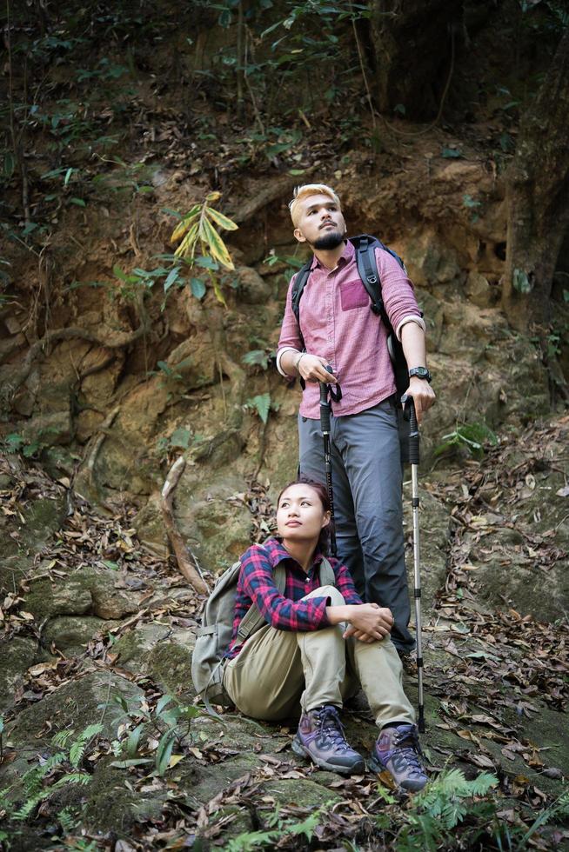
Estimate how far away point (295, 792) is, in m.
3.037
